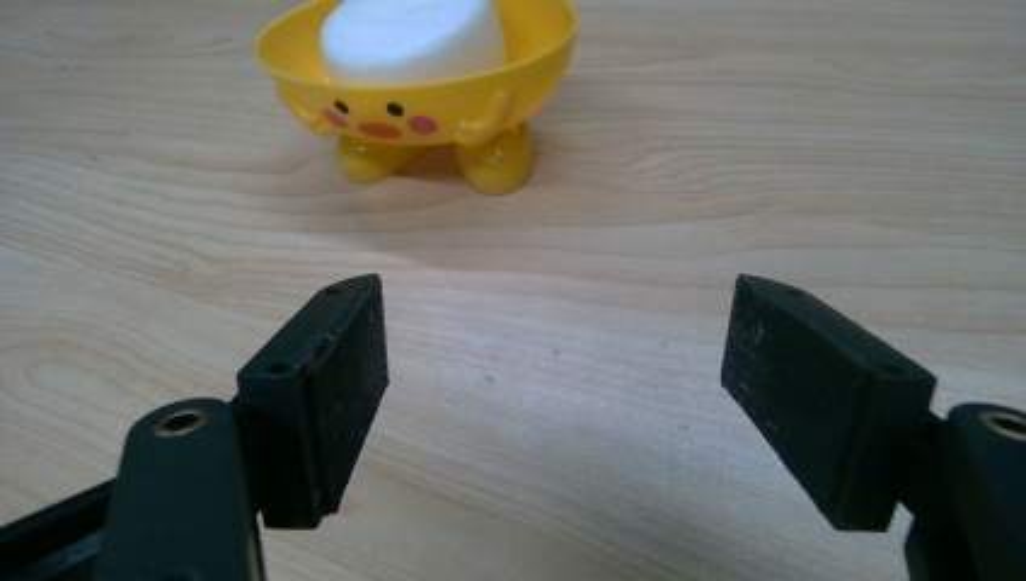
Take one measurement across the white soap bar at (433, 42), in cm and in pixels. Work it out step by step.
Physical size ~ 6.2 cm
Edges: (323, 42), (502, 42)
Size in pixels = 502 - 323 = 179 px
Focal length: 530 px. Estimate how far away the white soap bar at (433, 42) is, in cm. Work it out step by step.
Distance from the camera = focal length * physical size / size in pixels = 530 * 6.2 / 179 = 18.4 cm
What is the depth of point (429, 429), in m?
0.159
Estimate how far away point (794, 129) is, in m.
0.206
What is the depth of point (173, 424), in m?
0.065
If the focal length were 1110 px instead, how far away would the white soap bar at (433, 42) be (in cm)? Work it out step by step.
Distance from the camera = focal length * physical size / size in pixels = 1110 * 6.2 / 179 = 38.4 cm
